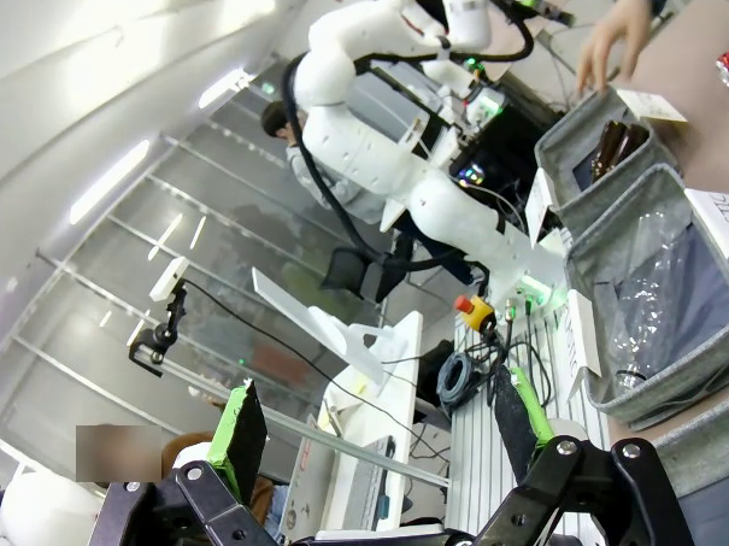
If I'm looking through this camera, how far away is the spot at (558,282) in centimetres? Number only.
Answer:
76.5
Tell me how far into the scene the spot at (546,347) sits, measured from the camera. [centimetres] Number only.
Answer:
73.5
Next, the distance between the spot at (506,523) and the spot at (275,169). [centimetres] Number only.
Answer:
349.0
Find which of the spot at (275,169) and the spot at (506,523) lies farther from the camera.
Answer:
spot at (275,169)
I need to know: is the spot at (142,135) nearer the camera than the spot at (383,479) is?
Answer:
no
What depth does the camera see the spot at (90,352) at in centimetres? Number only.
Answer:
201.5
Distance between the spot at (142,135) and the spot at (90,352) please
[centimetres] Number only.
Answer:
144.4
